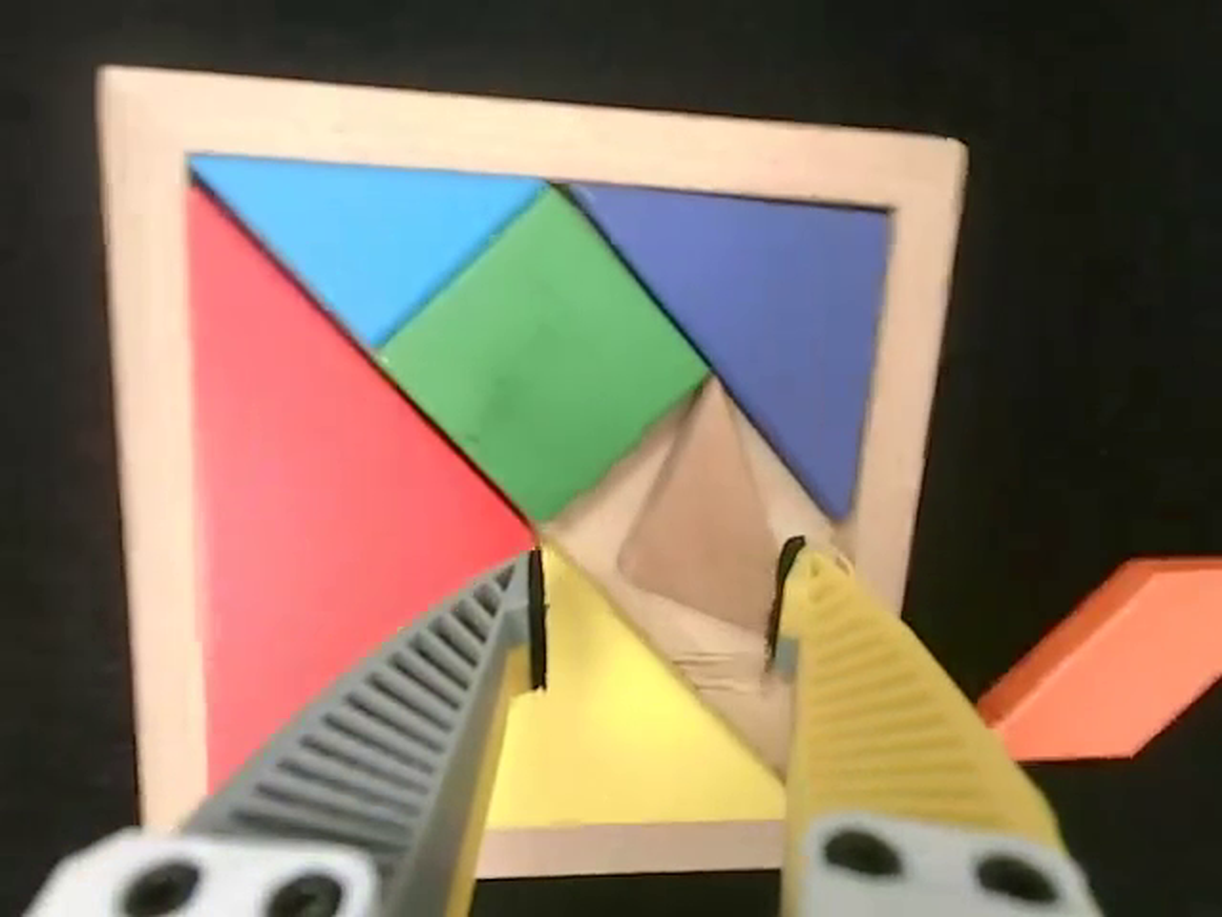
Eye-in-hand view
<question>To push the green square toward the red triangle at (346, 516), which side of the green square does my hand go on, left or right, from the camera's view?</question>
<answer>Right.</answer>
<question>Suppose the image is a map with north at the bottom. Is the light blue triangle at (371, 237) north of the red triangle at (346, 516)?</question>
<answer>No.</answer>
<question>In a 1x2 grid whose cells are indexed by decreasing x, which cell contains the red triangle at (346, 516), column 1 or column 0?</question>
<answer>Column 1.</answer>
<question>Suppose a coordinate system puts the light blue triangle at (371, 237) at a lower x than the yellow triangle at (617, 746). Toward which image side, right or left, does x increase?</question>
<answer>Right.</answer>
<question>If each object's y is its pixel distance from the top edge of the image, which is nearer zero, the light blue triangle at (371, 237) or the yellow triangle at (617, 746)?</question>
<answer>The light blue triangle.</answer>
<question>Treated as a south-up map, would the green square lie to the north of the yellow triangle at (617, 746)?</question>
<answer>No.</answer>
